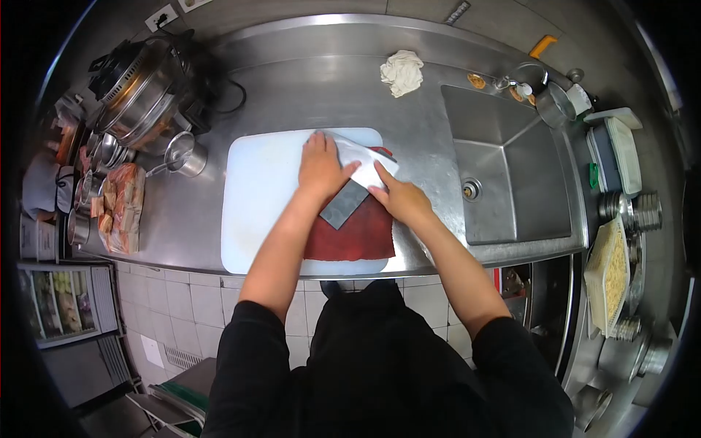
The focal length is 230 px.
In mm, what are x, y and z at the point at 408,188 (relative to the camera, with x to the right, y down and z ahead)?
(96, -65, 429)

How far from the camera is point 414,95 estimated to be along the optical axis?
0.593 metres

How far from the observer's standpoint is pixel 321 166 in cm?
42.1

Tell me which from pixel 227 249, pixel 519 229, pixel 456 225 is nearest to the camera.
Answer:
pixel 227 249

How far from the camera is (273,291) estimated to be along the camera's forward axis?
12.20 inches

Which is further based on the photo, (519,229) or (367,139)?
(519,229)

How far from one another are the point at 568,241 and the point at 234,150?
1125 millimetres

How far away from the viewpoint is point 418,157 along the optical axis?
564mm

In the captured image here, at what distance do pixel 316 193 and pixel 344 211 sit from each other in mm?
97

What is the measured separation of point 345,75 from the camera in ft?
1.967

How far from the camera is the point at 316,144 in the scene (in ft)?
1.526

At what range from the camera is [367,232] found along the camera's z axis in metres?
0.494

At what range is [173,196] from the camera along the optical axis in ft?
1.725

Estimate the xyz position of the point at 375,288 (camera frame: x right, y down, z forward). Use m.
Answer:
(0.062, 0.251, 0.818)

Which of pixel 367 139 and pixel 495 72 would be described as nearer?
pixel 367 139

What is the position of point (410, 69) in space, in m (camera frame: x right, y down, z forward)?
(0.163, -0.481, 0.578)

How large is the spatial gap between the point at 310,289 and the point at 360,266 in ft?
3.264

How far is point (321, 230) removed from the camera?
1.598ft

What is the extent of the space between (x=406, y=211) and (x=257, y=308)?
0.998ft

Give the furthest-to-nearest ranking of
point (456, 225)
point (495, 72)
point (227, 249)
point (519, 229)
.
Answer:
point (519, 229) > point (495, 72) > point (456, 225) > point (227, 249)

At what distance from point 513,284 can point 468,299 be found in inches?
42.28

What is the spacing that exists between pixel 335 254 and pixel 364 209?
117 mm
